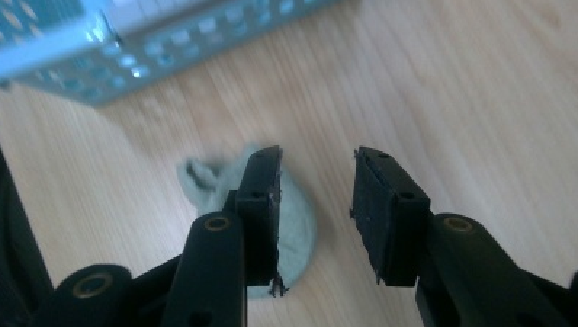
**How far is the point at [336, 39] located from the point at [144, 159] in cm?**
14.0

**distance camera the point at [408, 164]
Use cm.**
19.2

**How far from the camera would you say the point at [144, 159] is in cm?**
19.1

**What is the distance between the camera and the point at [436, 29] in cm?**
19.9

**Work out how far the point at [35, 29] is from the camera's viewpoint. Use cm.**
17.4

